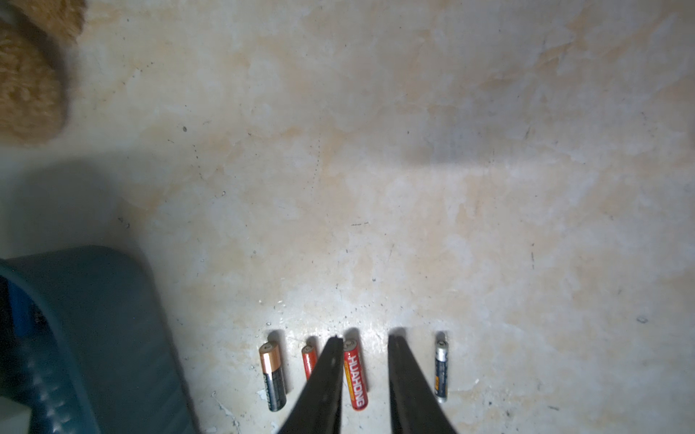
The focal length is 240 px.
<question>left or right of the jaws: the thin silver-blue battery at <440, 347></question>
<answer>right</answer>
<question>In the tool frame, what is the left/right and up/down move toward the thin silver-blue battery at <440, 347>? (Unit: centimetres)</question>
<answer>5.9 centimetres to the right / 7.5 centimetres down</answer>
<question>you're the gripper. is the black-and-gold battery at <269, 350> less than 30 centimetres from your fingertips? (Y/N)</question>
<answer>Y</answer>
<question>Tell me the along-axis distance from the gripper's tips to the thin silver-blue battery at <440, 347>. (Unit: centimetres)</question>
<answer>5.8 centimetres</answer>
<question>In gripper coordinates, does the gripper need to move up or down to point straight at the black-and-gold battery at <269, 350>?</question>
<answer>down</answer>
